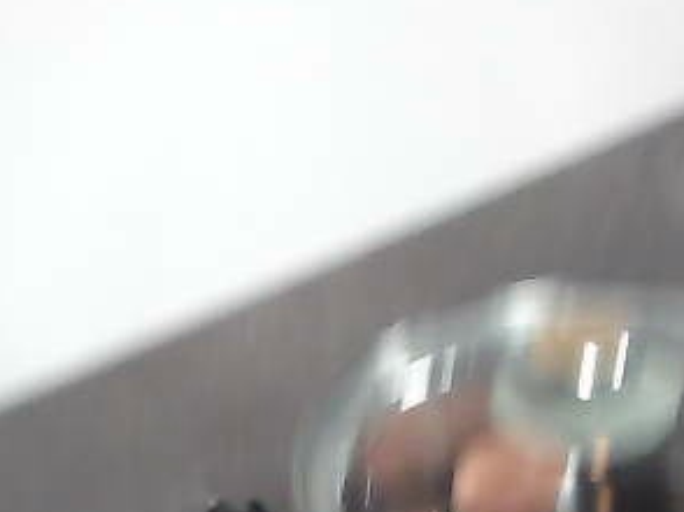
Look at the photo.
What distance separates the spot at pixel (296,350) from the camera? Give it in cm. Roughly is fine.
79 centimeters.
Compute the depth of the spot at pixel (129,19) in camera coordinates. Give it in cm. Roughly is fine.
Close to 76 centimeters.
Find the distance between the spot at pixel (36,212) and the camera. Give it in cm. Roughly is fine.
Roughly 77 centimeters.
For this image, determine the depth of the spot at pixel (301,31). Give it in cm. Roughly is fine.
That's 84 centimeters.
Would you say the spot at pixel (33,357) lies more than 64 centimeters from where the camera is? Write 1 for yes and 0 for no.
1
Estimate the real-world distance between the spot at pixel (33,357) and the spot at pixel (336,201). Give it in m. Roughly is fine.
I'd say 0.29 meters.
